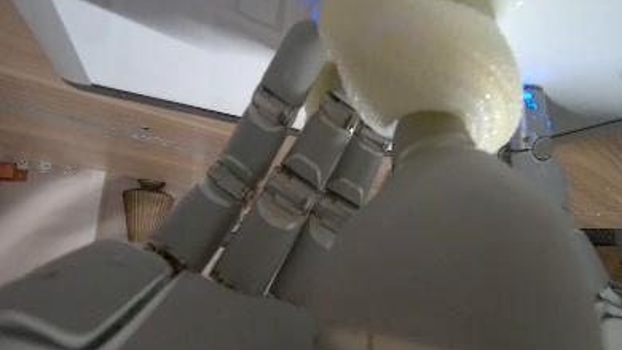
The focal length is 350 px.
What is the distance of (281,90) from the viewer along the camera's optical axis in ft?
0.358

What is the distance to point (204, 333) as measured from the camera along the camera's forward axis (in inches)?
2.37

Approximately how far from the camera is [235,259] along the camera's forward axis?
91 mm

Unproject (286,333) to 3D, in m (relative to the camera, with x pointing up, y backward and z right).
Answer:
(-0.027, -0.063, -0.005)

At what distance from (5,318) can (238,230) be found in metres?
0.050

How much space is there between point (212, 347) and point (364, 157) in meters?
0.071

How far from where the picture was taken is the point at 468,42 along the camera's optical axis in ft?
0.299

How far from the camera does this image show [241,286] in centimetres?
9.0

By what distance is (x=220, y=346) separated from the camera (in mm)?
59

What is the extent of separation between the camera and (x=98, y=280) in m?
0.064

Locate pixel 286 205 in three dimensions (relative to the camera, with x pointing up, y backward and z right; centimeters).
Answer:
(-0.8, -9.9, -0.7)

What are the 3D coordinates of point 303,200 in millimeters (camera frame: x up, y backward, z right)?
(-7, -102, -2)

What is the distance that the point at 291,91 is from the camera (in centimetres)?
10.9

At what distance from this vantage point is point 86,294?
0.199 ft
